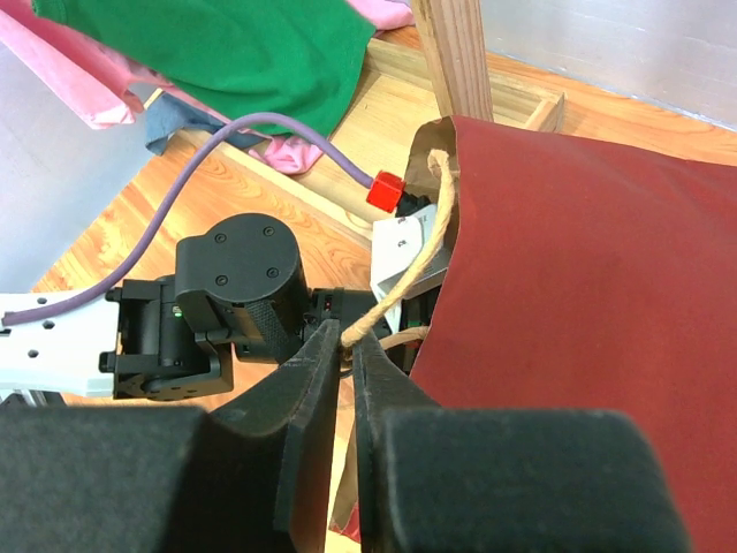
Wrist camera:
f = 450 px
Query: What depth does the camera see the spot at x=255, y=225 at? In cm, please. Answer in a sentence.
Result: Measured from the camera, the spot at x=255, y=225 is 25.3 centimeters away.
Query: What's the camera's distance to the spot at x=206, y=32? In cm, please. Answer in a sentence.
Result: From the lens, the spot at x=206, y=32 is about 52.3 centimeters away.
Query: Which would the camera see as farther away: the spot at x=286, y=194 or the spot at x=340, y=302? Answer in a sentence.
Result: Of the spot at x=286, y=194 and the spot at x=340, y=302, the camera is farther from the spot at x=286, y=194.
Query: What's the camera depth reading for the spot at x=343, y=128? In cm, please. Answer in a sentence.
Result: The distance between the lens and the spot at x=343, y=128 is 60.2 centimeters.
